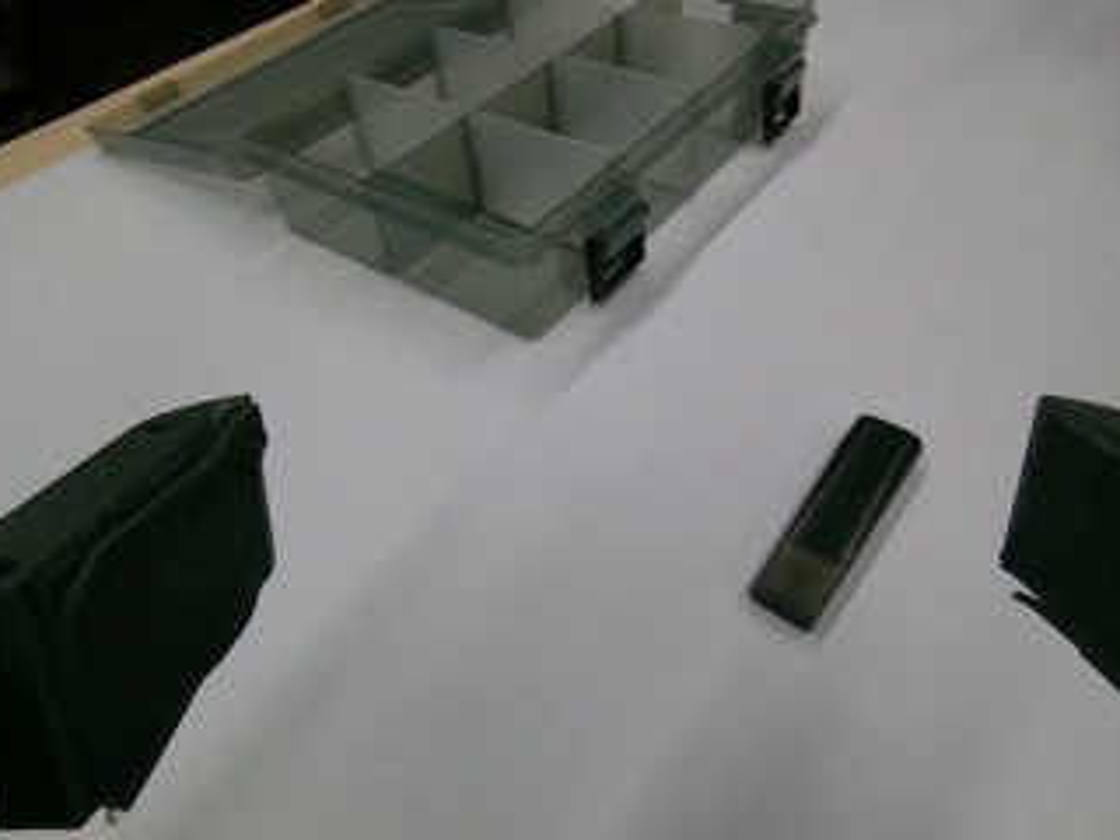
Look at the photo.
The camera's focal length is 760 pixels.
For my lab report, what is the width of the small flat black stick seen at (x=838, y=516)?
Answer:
About 0.7 inches across.
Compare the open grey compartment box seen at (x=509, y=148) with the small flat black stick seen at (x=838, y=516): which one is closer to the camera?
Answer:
That would be the small flat black stick.
